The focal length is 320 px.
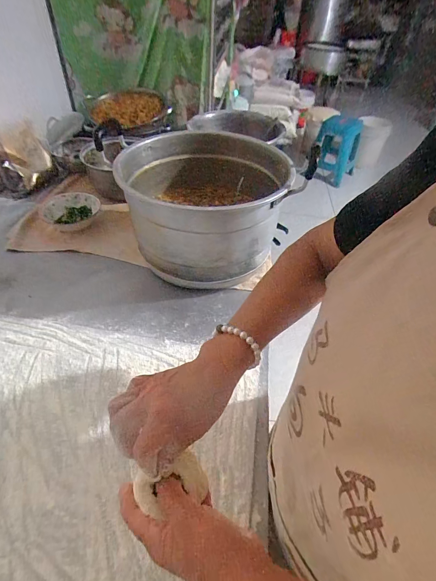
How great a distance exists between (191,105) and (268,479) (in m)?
1.22

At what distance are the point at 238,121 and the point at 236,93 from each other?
3.139ft

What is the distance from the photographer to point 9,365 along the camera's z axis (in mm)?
547

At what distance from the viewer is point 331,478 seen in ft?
0.75

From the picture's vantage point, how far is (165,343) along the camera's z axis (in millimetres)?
596

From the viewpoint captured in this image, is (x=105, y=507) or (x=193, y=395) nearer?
(x=193, y=395)

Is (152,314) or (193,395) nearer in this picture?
(193,395)

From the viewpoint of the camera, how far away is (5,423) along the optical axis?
48.3 centimetres

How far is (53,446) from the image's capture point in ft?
1.52

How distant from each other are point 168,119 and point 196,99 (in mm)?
191

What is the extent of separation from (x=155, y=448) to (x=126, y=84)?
1263mm

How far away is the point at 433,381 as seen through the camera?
159mm

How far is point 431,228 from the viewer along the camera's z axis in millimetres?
205

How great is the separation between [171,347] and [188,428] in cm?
30.8

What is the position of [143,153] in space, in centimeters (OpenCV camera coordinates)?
(-16.8, -30.9, 72.3)

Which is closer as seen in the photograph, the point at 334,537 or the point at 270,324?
the point at 334,537

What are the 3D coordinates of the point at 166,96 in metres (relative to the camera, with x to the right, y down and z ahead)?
(-0.171, -0.646, 1.071)

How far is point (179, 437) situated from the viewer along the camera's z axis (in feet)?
0.93

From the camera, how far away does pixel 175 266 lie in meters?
0.64

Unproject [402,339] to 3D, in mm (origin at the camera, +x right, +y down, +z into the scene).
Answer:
(106, 29, 186)

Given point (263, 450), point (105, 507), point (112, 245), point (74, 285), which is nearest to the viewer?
point (105, 507)

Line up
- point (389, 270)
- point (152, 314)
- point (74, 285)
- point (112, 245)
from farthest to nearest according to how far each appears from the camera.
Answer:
point (112, 245), point (74, 285), point (152, 314), point (389, 270)

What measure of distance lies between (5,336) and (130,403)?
0.43 metres
